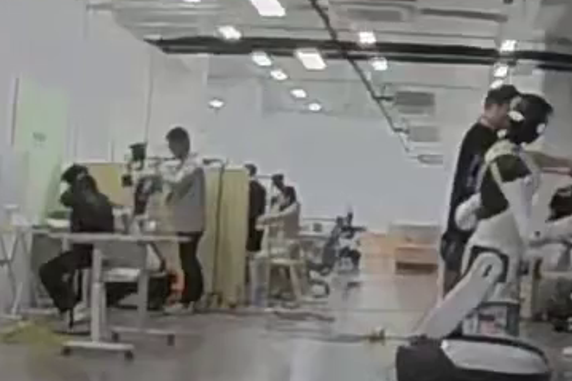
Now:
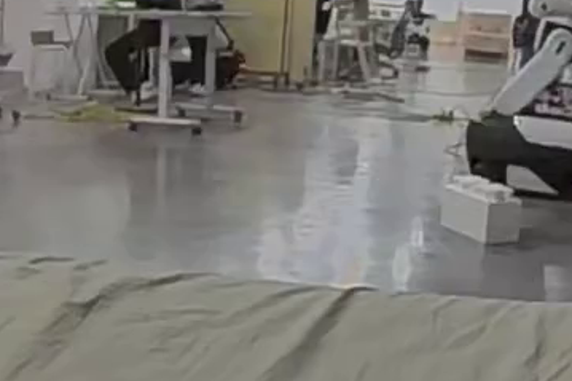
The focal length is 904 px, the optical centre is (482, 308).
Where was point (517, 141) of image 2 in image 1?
[446, 366]
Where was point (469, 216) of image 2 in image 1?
out of view
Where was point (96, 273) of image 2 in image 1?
out of view
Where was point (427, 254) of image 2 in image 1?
out of view
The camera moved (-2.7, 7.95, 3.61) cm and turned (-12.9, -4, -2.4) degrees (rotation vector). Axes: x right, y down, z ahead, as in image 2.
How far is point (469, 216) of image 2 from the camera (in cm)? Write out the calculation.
Match in image 1: out of view, so can't triangulate
Depth ≈ 329.0 cm
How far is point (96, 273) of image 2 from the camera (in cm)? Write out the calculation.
Match in image 1: out of view, so can't triangulate
Depth ≈ 97.0 cm
